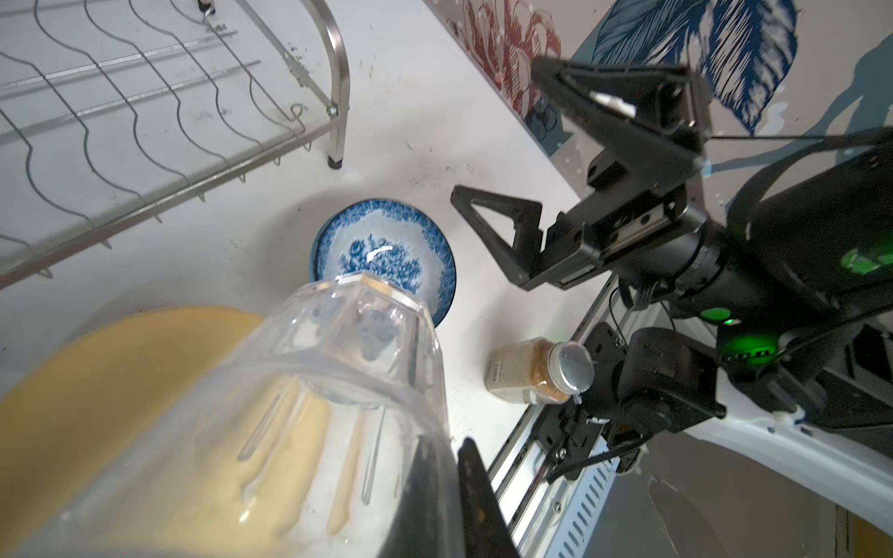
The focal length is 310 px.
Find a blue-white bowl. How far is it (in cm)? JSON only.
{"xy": [379, 237], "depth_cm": 30.0}
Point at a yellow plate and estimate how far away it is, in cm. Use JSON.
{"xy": [76, 413], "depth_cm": 20.3}
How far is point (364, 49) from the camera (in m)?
0.453
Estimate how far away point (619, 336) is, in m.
0.461
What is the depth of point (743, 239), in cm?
18.4
